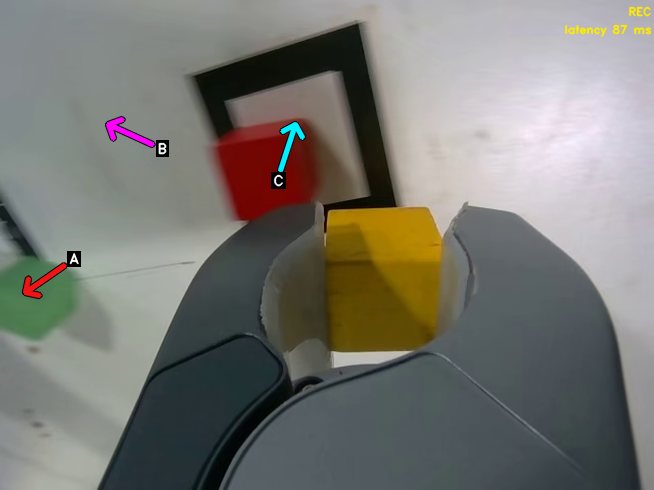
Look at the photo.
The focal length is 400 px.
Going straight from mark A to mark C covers 0.230 metres.
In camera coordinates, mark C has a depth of 0.204 metres.
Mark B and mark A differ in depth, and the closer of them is mark B.
